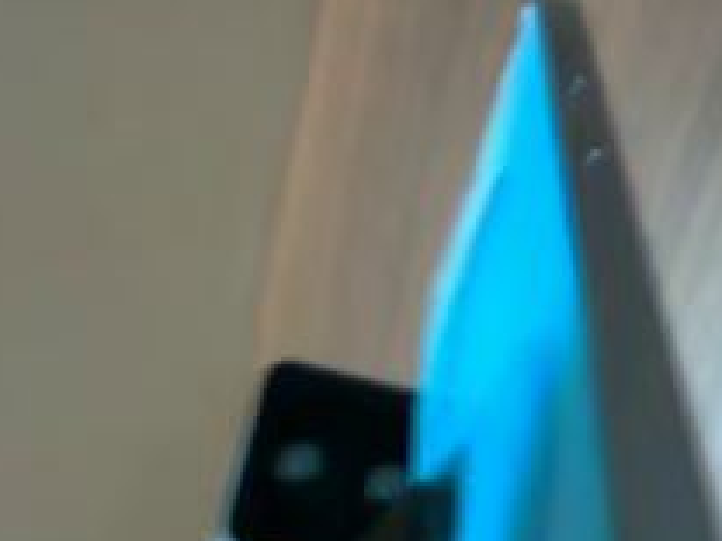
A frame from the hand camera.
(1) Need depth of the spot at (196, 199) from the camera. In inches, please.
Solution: 23.9
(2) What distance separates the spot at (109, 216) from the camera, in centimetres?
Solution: 58.1
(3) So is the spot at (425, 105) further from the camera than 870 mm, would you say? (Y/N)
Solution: N
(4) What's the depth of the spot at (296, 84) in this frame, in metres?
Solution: 0.605
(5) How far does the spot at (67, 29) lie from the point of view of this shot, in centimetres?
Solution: 50.2
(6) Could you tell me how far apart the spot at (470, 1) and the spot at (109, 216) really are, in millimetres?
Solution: 212
